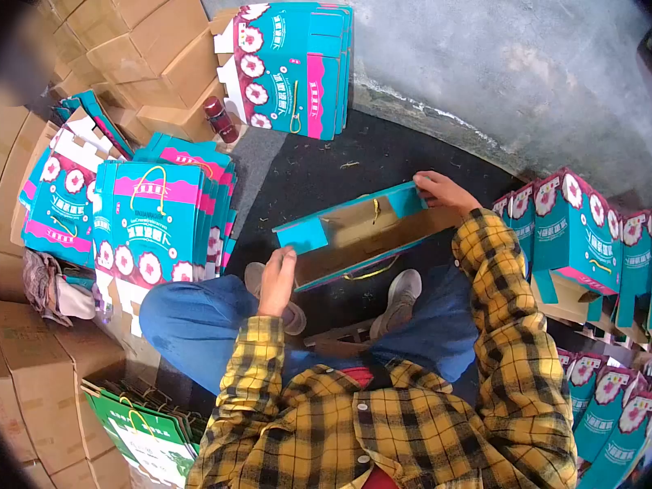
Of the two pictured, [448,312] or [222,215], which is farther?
[222,215]

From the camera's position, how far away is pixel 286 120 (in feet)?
2.716

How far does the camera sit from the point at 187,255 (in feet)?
1.899

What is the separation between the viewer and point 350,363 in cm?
40.1

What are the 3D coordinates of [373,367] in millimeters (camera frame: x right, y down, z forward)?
(77, 206, 377)

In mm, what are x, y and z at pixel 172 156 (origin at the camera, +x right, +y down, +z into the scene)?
(-590, -332, 788)

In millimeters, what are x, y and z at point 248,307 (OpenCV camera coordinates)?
(-165, 134, 506)

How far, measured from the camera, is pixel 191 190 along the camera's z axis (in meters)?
0.551

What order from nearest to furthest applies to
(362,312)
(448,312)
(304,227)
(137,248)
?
1. (448,312)
2. (304,227)
3. (137,248)
4. (362,312)

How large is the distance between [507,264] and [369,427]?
293 millimetres

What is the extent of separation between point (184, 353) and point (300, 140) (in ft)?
2.613

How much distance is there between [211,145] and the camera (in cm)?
79.8

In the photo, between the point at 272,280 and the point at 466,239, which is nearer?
the point at 466,239

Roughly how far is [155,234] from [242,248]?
0.965 feet

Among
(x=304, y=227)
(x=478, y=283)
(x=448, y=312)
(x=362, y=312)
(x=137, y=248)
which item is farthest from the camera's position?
(x=362, y=312)

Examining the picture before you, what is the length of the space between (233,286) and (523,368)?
0.552 metres

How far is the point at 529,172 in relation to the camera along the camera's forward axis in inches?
30.02

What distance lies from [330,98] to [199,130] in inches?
19.99

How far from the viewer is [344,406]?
0.272 meters

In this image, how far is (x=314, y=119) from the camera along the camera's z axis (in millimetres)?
792

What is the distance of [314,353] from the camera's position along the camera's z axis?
0.457 metres

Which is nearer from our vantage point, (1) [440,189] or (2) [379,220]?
(1) [440,189]

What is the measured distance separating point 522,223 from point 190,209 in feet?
3.076
